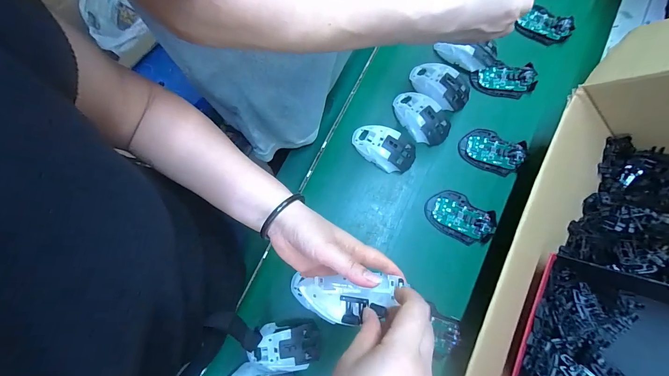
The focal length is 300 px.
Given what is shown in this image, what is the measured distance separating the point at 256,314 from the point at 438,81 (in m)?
0.521

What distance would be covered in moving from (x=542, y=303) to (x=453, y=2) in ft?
1.251

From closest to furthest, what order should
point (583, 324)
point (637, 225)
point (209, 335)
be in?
point (209, 335), point (583, 324), point (637, 225)

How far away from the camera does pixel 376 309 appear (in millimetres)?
272

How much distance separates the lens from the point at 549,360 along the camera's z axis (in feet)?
1.265

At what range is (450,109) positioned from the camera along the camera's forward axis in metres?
0.567

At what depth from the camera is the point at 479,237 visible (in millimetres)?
512

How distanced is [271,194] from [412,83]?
39.9 cm

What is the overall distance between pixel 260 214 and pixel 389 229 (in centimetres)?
27.9

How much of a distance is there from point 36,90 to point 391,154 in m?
0.445

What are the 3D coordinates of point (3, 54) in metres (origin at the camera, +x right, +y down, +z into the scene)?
(-0.167, -0.067, 0.153)

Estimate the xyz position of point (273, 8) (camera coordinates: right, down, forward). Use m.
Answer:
(-0.048, -0.142, 0.241)

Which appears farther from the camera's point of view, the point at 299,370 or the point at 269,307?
the point at 269,307

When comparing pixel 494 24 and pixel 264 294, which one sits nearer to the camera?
pixel 494 24

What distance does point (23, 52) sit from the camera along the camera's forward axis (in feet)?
0.538

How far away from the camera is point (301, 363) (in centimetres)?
45.8

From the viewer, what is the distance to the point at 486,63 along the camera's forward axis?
1.891 feet

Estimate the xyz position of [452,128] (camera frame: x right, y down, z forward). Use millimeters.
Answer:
(216, -109, 556)

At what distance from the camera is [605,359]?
37.9cm

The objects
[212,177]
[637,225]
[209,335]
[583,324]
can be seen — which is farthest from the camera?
[637,225]

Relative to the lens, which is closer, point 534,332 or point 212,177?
point 212,177

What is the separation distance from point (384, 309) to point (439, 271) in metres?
0.280

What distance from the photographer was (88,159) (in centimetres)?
19.7
